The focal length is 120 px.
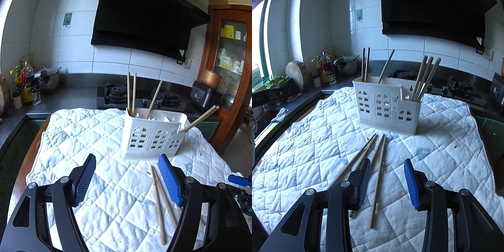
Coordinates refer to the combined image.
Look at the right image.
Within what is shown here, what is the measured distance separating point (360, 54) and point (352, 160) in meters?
1.146

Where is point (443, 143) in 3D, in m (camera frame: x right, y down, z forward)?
(0.188, 0.049, 0.303)

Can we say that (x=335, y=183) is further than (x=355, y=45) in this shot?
No

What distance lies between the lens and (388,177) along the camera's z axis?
0.241 m

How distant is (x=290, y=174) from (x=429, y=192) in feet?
1.126

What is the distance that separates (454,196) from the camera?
2.23 inches

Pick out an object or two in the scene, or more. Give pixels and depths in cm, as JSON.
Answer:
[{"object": "white quilted cloth", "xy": [309, 155], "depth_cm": 30.1}, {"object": "white utensil holder", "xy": [388, 108], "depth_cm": 31.5}, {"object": "black gas stove", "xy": [460, 87], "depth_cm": 66.6}]

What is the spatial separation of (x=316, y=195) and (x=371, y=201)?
0.171 m

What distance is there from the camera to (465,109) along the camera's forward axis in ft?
1.434

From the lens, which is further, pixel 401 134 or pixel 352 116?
pixel 352 116

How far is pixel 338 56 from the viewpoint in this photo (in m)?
1.143

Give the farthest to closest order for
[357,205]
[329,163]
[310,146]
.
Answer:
[310,146] > [329,163] > [357,205]

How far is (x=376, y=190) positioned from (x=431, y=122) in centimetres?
29.0

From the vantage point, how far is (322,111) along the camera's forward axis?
1.629ft

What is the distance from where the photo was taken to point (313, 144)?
339mm

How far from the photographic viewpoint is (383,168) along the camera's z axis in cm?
26.0

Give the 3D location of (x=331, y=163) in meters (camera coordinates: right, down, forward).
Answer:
(-0.120, 0.093, 0.277)

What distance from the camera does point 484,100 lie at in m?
0.586
